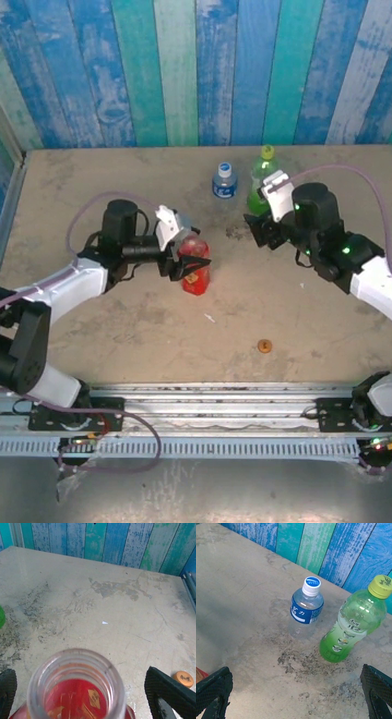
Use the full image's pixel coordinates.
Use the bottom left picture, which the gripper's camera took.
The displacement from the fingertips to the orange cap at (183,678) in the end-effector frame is 17.8 cm right, 14.0 cm down and 13.0 cm forward.
